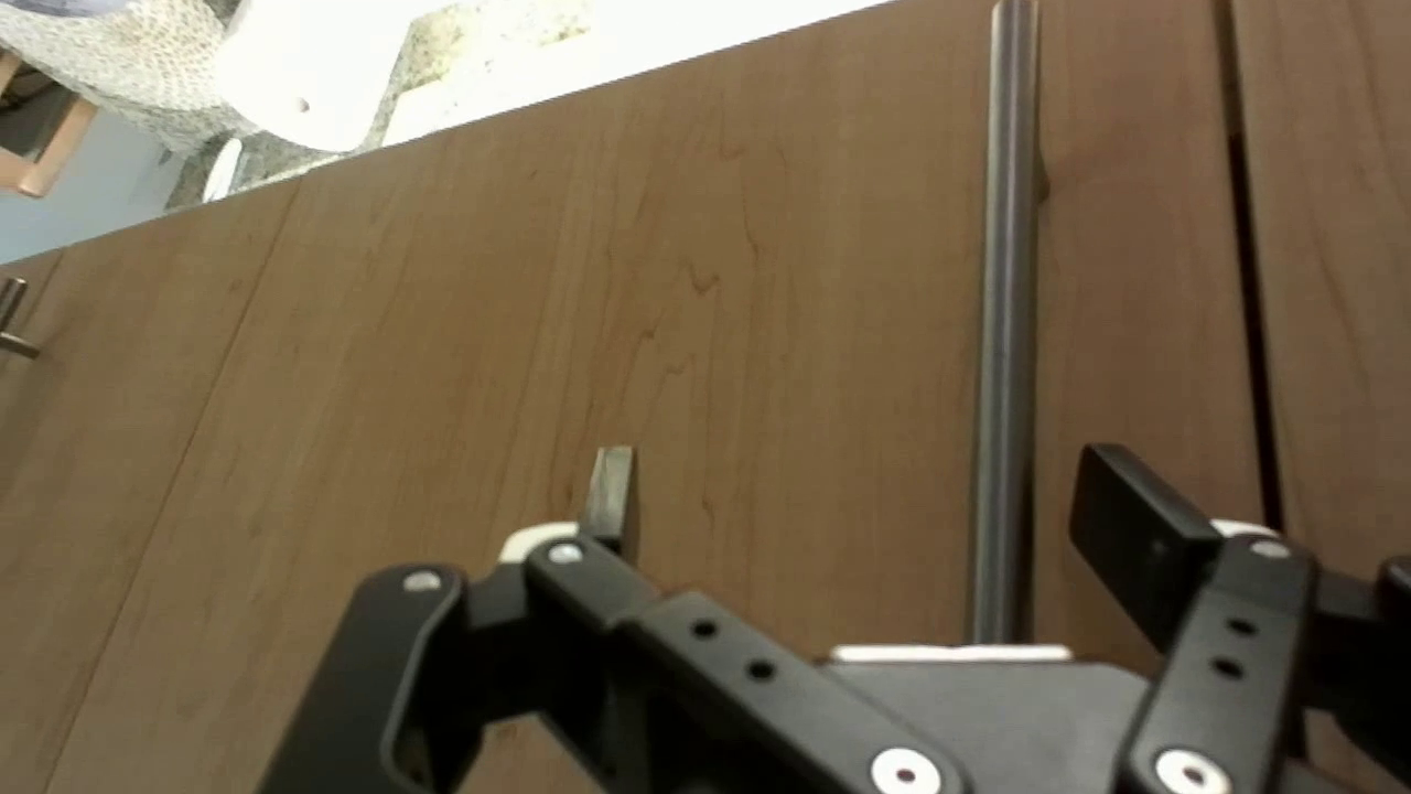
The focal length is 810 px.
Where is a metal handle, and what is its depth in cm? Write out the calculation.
Pixel: (1001, 511)
Endpoints: (983, 321), (1035, 322)
Span in the image = sqrt((1035 - 983)**2 + (322 - 321)**2) = 52 px
True span ~ 1.1 cm
Depth = focal length * true span / span in the image = 810 * 1.1 / 52 = 17.1 cm
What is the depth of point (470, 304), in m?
0.309
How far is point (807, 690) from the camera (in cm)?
8.2
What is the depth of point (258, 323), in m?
0.388
